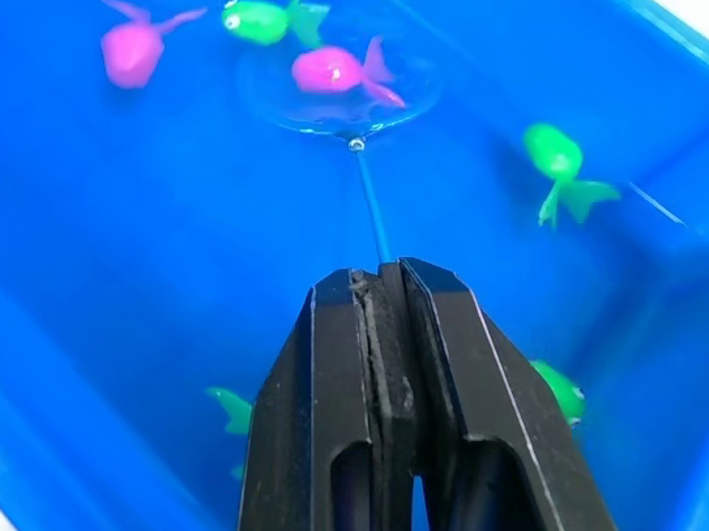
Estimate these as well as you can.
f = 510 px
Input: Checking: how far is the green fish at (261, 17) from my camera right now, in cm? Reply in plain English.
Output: The distance between the lens and the green fish at (261, 17) is 18.4 cm.
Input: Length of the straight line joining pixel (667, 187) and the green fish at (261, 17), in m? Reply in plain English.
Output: The green fish at (261, 17) lies at a distance from pixel (667, 187) of about 0.155 m.
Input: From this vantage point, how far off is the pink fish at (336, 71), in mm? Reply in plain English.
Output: The distance from the camera to the pink fish at (336, 71) is 181 mm.
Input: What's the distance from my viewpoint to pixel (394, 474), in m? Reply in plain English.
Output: The distance between the lens and pixel (394, 474) is 0.062 m.
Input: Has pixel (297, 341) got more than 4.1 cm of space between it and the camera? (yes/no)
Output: Yes
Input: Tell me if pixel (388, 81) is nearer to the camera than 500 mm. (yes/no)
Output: Yes
